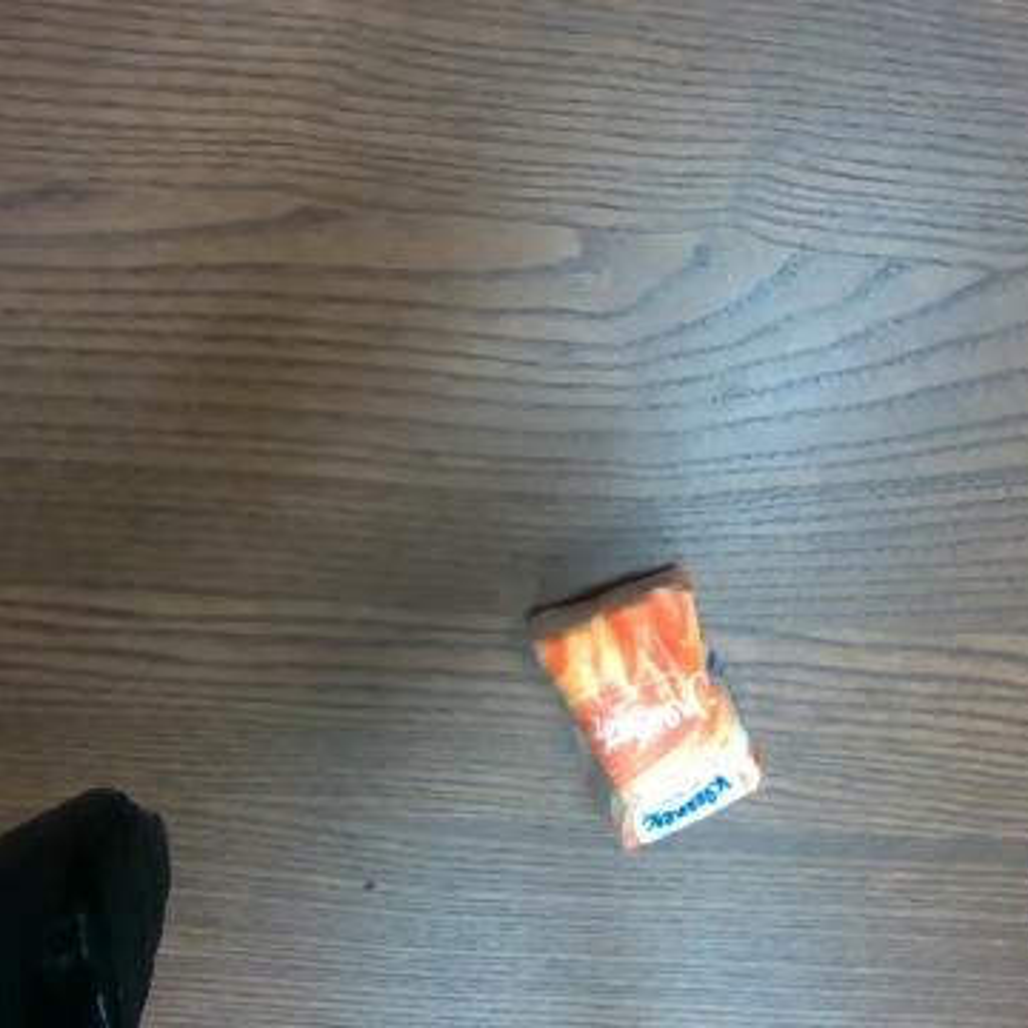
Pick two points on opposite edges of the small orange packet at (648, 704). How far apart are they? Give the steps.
Physical size ≈ 4.5 cm
Edges: (579, 731), (721, 678)
Size in the image = √((721 - 579)² + (731 - 678)²) = 152 px
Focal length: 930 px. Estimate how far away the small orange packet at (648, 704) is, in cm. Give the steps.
Distance = focal length · physical size / size in the image = 930 · 4.5 / 152 = 27.5 cm
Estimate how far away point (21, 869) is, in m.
0.076
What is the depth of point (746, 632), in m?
0.309
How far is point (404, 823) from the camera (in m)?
0.310
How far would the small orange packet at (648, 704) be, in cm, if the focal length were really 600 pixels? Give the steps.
Distance = focal length · physical size / size in the image = 600 · 4.5 / 152 = 17.8 cm
